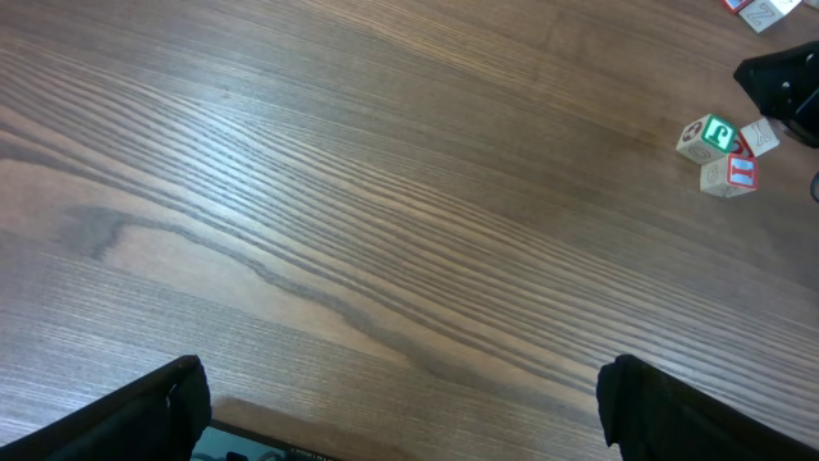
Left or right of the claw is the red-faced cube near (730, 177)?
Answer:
To line up with the red-faced cube near (730, 177), the gripper must shift right.
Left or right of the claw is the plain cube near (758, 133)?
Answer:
To line up with the plain cube near (758, 133), the gripper must shift right.
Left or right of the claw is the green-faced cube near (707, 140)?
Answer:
To line up with the green-faced cube near (707, 140), the gripper must shift right.
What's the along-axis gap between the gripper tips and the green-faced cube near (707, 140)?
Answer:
Measured along the approach axis, the fingertips are short of the green-faced cube near (707, 140) by 29.6cm.
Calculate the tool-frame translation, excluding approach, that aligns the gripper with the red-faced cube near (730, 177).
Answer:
In the tool frame, pointing the fingers straight at the red-faced cube near (730, 177) calls for a shift of 27.8cm right and 4.3cm down.
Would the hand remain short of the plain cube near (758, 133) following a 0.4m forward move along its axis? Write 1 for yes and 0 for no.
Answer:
0
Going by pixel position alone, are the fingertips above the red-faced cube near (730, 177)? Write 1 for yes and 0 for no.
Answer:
0.
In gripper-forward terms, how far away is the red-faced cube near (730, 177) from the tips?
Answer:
Along the tool axis, the red-faced cube near (730, 177) sits beyond the tool tip by 27.3cm.
